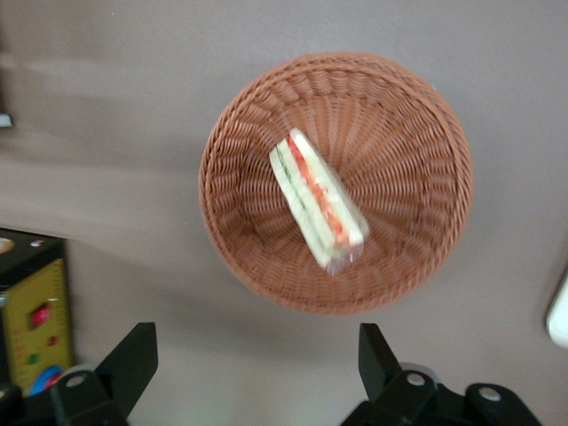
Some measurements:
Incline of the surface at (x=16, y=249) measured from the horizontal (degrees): 90
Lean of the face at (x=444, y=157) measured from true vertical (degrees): 30
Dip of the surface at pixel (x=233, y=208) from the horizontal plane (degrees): 57
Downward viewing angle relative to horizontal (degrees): 72
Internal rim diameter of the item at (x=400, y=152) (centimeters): 27.2
